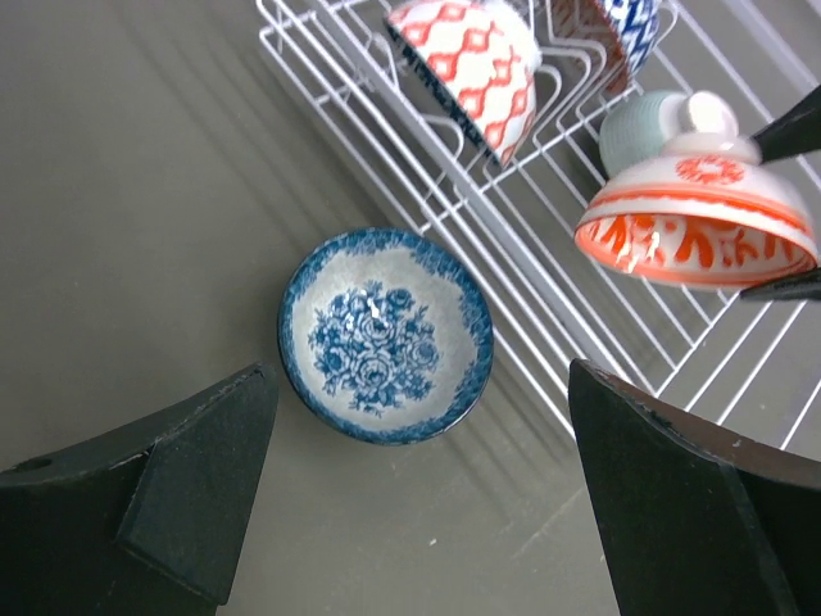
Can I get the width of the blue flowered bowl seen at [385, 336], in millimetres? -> 118 mm
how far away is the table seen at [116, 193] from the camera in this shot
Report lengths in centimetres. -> 30 cm
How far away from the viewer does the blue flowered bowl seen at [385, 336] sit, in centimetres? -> 31 cm
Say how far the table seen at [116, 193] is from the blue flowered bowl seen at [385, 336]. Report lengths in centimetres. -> 18 cm
